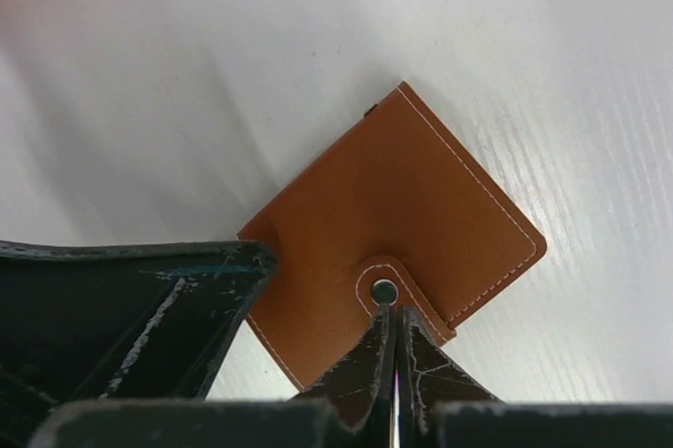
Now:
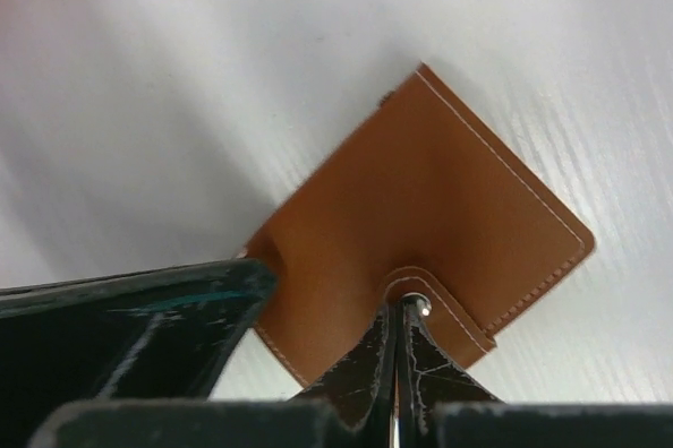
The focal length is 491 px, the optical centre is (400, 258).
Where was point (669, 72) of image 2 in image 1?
[610, 99]
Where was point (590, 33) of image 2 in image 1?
[546, 63]
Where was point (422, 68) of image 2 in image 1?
[403, 85]
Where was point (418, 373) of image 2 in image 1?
on the gripper
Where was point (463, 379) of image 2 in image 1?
on the gripper
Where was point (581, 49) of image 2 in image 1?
[538, 75]
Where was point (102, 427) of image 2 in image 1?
on the gripper
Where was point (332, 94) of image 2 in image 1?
[323, 103]
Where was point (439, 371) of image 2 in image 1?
on the gripper
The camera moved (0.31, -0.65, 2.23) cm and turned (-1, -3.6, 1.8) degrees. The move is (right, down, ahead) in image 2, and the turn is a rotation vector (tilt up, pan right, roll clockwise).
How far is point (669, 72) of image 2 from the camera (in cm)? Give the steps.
In image 1: (610, 99)
Lens distortion: small
With the camera's turn undone = (610, 99) rotated by (1, 3.6, -1.8) degrees = (643, 77)
Shift in x = 643 − 669 = -26 px
Pixels from centre = 643 − 400 = 243 px
Depth = (focal length × move right − pixels from centre × move ahead) ÷ shift = (491 × 0.31 − 243 × 2.23) ÷ (-26) = (152.21 − 541.89) ÷ (-26) = -389.68 ÷ (-26) = 15.0 cm
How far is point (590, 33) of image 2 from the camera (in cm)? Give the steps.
In image 1: (546, 63)
Lens distortion: small
With the camera's turn undone = (546, 63) rotated by (1, 3.6, -1.8) degrees = (575, 44)
Shift in x = 575 − 590 = -15 px
Pixels from centre = 575 − 400 = 175 px
Depth = (focal length × move right − pixels from centre × move ahead) ÷ shift = (491 × 0.31 − 175 × 2.23) ÷ (-15) = (152.21 − 390.25) ÷ (-15) = -238.04 ÷ (-15) = 15.9 cm
